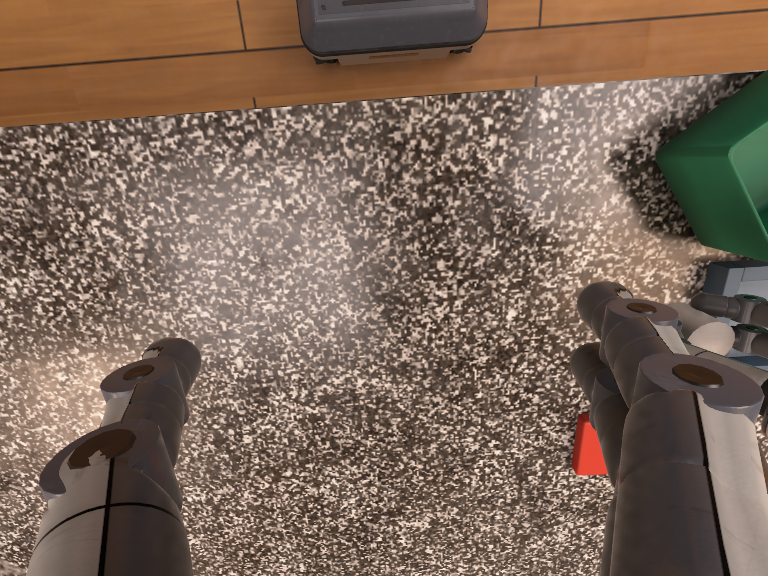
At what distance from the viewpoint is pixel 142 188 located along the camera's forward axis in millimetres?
349

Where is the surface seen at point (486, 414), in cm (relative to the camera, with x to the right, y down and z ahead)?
(12.6, 15.5, 43.8)

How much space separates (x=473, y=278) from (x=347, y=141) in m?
0.19

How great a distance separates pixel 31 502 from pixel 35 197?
42.5 cm

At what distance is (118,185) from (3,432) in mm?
367

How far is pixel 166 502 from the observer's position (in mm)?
65

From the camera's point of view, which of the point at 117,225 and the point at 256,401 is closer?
the point at 117,225

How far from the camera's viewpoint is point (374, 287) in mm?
383

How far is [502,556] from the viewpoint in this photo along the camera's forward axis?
0.52m

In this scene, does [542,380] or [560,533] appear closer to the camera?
[542,380]

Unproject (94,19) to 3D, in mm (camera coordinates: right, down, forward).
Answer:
(-870, -807, 1074)

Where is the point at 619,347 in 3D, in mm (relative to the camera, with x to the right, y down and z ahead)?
(57, 14, 86)

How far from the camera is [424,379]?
16.60 inches

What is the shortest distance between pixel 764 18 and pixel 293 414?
171.0cm

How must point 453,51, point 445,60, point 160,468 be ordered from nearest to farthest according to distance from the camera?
point 160,468, point 453,51, point 445,60

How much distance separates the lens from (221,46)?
1.10m

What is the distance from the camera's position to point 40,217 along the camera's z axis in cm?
35.8

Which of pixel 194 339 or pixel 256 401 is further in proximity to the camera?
pixel 256 401

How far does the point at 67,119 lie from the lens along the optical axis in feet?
3.82

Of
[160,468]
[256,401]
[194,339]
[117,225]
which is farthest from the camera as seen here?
[256,401]

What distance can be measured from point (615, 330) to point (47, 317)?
0.53 meters

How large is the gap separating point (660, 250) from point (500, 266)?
0.17 meters

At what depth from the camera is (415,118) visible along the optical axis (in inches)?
12.95
